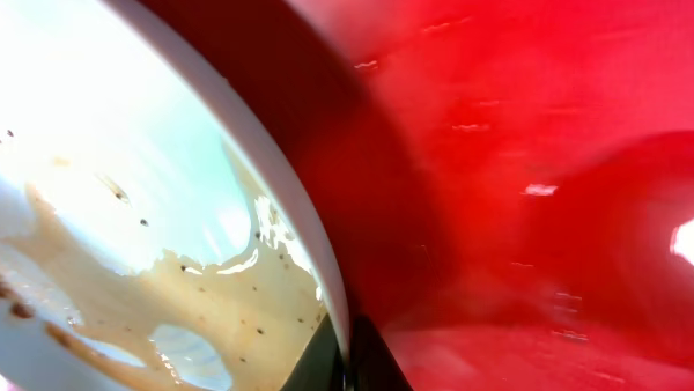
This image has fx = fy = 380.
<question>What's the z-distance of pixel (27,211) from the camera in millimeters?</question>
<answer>114 mm</answer>
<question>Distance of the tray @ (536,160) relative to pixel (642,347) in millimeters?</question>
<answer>49 mm</answer>
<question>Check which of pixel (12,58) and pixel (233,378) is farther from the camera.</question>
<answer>Pixel (233,378)</answer>
